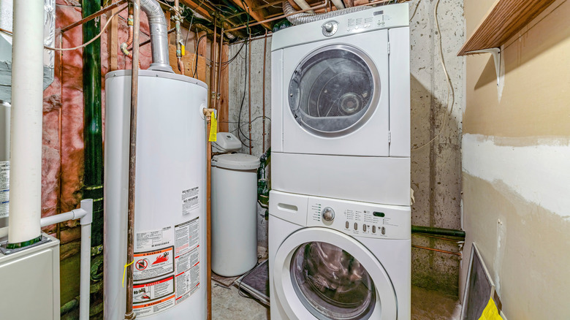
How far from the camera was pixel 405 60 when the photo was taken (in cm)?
106

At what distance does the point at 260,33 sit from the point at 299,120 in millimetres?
1521

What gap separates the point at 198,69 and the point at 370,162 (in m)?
1.64

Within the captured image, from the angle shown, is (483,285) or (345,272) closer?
(483,285)

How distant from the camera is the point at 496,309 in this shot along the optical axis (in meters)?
0.82

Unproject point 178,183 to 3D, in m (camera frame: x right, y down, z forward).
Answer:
(-0.47, 0.11, 1.02)

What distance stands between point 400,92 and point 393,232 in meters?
0.65

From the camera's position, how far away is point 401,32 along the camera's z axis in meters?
1.06

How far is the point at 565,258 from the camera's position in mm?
573

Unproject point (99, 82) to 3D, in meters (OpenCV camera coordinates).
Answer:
(-1.02, -0.43, 1.26)

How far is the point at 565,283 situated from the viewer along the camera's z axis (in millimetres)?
573

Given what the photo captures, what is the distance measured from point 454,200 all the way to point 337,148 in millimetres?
1141

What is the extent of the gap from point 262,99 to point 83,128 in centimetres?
146

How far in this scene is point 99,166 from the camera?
1.25m

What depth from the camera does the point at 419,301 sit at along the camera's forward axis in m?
1.67

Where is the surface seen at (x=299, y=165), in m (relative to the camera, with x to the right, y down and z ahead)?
(0.08, 0.03, 1.30)

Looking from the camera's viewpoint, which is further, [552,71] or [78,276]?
[78,276]

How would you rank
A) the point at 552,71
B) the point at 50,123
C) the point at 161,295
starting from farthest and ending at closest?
1. the point at 50,123
2. the point at 161,295
3. the point at 552,71

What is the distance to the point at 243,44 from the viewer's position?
2406mm

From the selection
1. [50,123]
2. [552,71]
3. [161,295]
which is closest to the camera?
[552,71]

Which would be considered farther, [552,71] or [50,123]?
[50,123]

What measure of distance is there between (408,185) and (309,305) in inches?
33.5

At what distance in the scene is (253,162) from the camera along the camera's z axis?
1969mm
